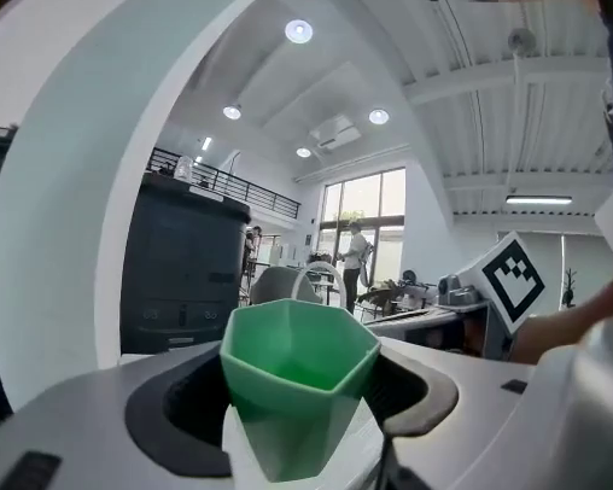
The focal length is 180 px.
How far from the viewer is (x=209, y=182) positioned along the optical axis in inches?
203.43

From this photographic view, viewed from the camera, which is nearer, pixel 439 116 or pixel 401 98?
pixel 401 98

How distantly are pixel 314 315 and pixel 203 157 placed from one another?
679.8cm

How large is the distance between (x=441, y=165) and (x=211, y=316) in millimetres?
3286

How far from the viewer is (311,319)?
110 mm

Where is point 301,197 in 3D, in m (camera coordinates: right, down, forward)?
(-0.216, -1.982, 7.432)

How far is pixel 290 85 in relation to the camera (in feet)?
12.04

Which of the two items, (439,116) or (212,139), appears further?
(212,139)

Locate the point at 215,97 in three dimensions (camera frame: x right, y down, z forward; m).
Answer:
(-2.483, -4.192, 3.961)

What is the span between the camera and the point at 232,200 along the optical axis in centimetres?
65.4

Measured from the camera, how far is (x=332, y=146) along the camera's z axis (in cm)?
558.2

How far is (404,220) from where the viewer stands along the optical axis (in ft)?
15.25

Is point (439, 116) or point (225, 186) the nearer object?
point (439, 116)

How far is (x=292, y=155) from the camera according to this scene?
6.47 metres

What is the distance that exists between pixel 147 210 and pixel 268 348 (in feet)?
2.14

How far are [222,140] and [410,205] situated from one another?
5.94m

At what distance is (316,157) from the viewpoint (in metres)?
6.37

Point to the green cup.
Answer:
[298, 384]
